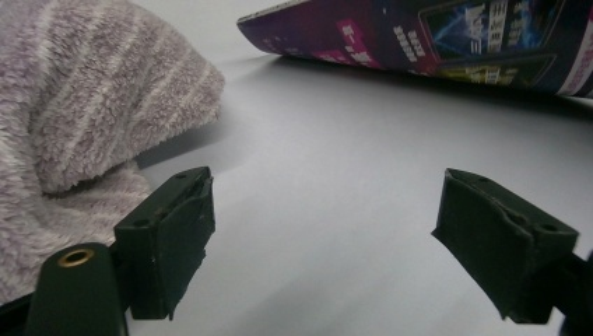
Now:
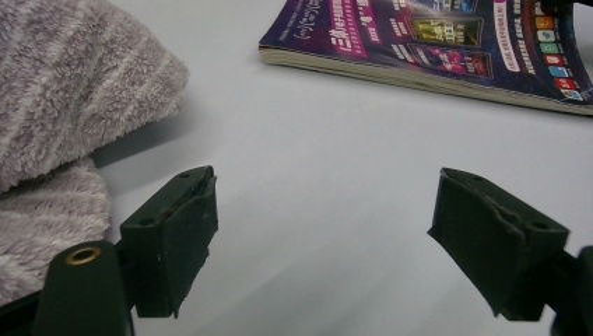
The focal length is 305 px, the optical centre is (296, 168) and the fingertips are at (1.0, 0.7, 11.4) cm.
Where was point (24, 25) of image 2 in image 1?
[90, 40]
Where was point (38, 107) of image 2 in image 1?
[99, 114]
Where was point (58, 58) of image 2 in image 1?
[117, 69]
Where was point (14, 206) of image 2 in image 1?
[74, 204]
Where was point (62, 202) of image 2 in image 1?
[114, 201]
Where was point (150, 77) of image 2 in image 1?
[193, 87]
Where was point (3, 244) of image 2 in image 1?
[72, 239]
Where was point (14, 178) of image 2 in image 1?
[76, 179]
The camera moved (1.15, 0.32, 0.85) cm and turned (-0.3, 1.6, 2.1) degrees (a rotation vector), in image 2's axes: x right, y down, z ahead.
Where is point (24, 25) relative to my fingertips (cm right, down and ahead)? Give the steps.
Same point in image 1: (90, 40)
Lens distortion: small
With the camera's turn undone = (90, 40) rotated by (0.3, -1.6, -2.1) degrees = (72, 44)
Disparity in x = 72 - 24 = 48 px
Pixels from centre = 72 - 296 = -224 px
Depth = (focal length * move right - pixels from centre * move ahead) / disparity = (305 * 1.15 - (-224) * 0.85) / 48 = (350.75 - (-190.4)) / 48 = 541.15 / 48 = 11.3 cm
Right of the camera = (x - centre x) * depth / focal length = (24 - 296) * 11.3 / 305 = -10.1 cm
Down from the camera = (y - centre y) * depth / focal length = (25 - 168) * 11.3 / 305 = -5.3 cm
From the fingertips = (right, down, depth) - fingertips = (-10.1, -5.3, 11.3) - (1.0, 0.7, 11.4) = (-11.1, -6.0, -0.1) cm
Would closing now pinch that exact spot? no
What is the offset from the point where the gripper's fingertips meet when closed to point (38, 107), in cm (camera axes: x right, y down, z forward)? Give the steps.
Same point in image 1: (99, 114)
Lens distortion: small
With the camera's turn undone = (99, 114) rotated by (0.3, -1.6, -2.1) degrees = (85, 119)
Disparity in x = 85 - 38 = 47 px
Pixels from centre = 85 - 296 = -211 px
Depth = (focal length * move right - pixels from centre * move ahead) / disparity = (305 * 1.15 - (-211) * 0.85) / 47 = (350.75 - (-179.35)) / 47 = 530.1 / 47 = 11.3 cm
Right of the camera = (x - centre x) * depth / focal length = (38 - 296) * 11.3 / 305 = -9.6 cm
Down from the camera = (y - centre y) * depth / focal length = (107 - 168) * 11.3 / 305 = -2.3 cm
From the fingertips = (right, down, depth) - fingertips = (-9.6, -2.3, 11.3) - (1.0, 0.7, 11.4) = (-10.6, -3.0, -0.1) cm
Would closing now pinch that exact spot? no
